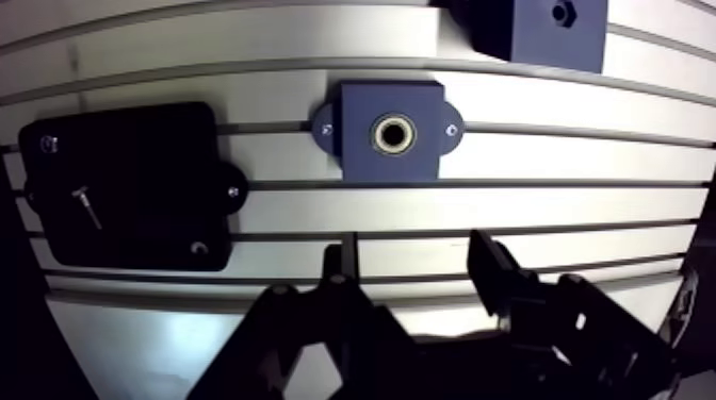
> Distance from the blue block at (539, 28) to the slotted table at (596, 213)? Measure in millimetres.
~229mm
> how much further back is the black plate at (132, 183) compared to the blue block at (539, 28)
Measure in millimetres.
~105mm
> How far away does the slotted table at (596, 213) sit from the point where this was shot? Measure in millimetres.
~359mm
